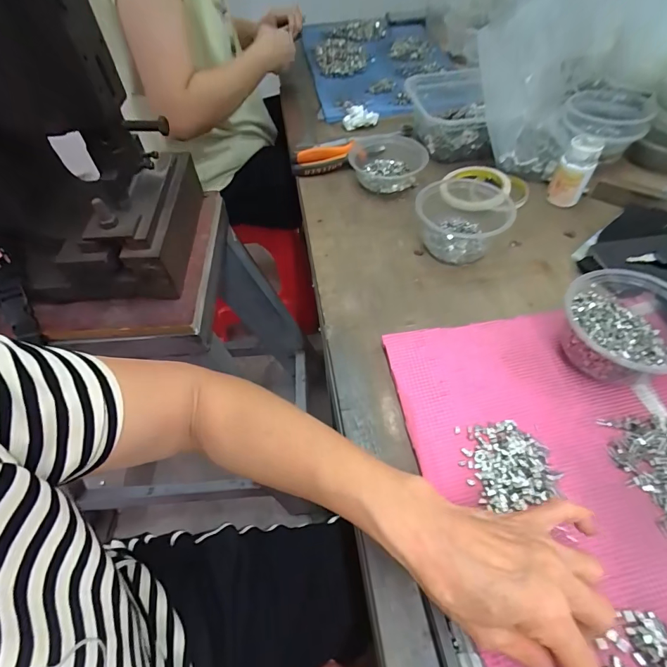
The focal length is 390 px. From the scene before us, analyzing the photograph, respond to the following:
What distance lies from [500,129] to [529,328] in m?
0.34

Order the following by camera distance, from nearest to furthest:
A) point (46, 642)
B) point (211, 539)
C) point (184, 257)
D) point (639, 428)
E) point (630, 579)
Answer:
point (46, 642) → point (630, 579) → point (639, 428) → point (211, 539) → point (184, 257)

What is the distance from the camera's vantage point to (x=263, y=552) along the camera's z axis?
1.713 feet

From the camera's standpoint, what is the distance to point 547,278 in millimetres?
484

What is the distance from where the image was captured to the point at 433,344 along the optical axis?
1.356 ft

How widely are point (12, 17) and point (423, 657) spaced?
64.2 centimetres

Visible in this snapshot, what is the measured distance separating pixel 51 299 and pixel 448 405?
0.52 m

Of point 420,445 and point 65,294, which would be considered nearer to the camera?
point 420,445

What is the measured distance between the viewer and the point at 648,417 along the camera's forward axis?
0.36m

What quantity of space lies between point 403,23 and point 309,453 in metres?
1.13

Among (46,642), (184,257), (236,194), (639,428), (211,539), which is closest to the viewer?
(46,642)

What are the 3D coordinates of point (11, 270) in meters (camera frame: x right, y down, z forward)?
(-0.416, -0.081, 0.510)

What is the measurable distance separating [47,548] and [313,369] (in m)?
0.94

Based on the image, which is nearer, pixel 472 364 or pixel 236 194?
pixel 472 364

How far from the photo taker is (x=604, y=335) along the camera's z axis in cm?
35.2

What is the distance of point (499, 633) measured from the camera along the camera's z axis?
0.760ft

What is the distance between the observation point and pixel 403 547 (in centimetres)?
24.3

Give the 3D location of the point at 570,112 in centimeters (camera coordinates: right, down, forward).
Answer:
(36.3, -33.8, 60.4)

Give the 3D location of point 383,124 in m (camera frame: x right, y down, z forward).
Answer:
(0.091, -0.381, 0.717)

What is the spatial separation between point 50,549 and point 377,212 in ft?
1.66

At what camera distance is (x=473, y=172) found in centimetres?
58.3

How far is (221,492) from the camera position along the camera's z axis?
2.949 ft

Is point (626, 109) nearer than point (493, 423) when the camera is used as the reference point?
No
